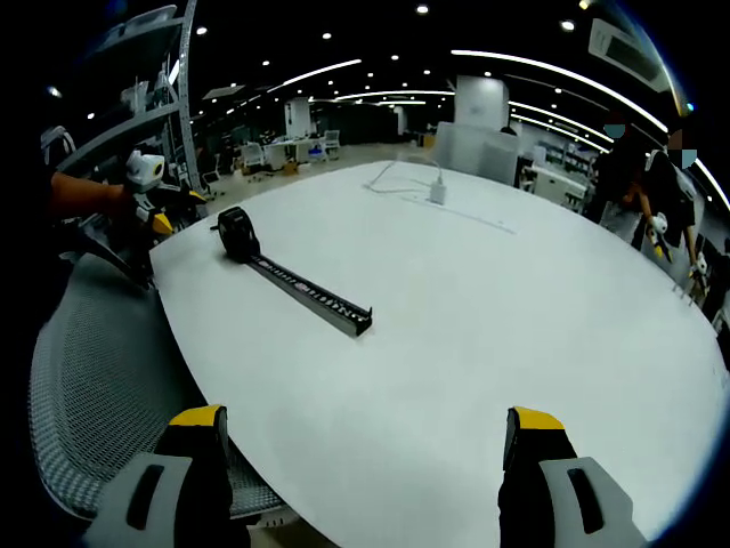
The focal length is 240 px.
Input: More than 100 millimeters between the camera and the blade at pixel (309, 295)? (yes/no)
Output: Yes.
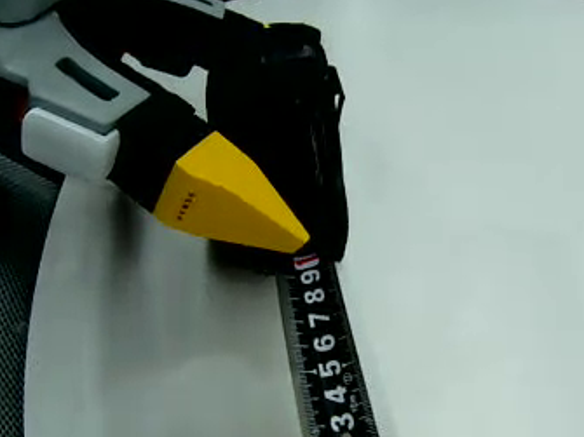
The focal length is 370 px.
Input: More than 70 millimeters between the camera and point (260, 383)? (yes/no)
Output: Yes.
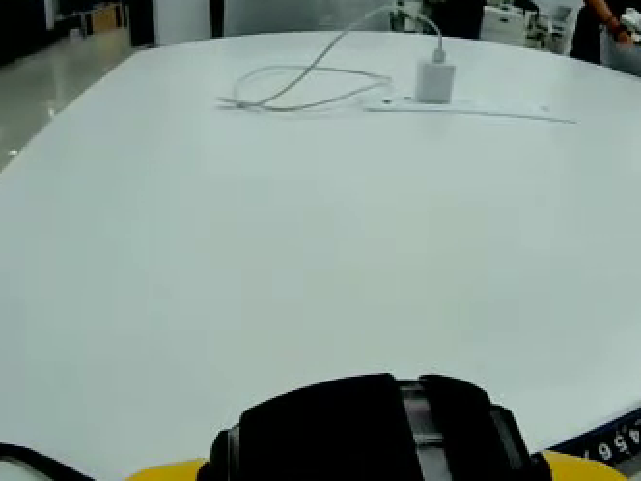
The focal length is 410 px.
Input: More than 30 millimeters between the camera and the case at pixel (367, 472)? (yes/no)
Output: Yes.
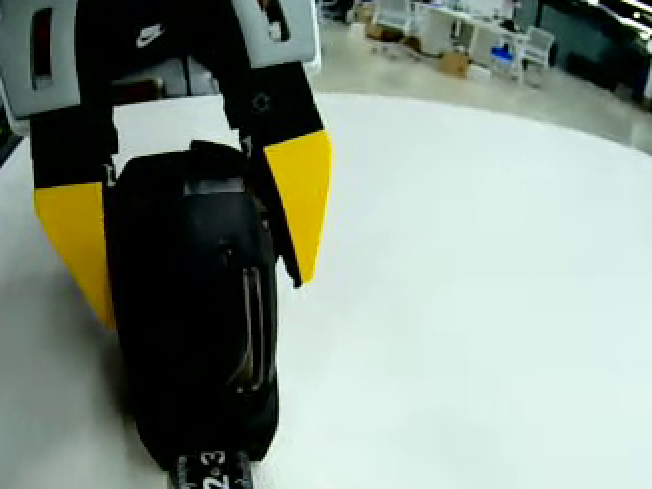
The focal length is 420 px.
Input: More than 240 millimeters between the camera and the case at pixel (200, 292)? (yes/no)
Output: No.
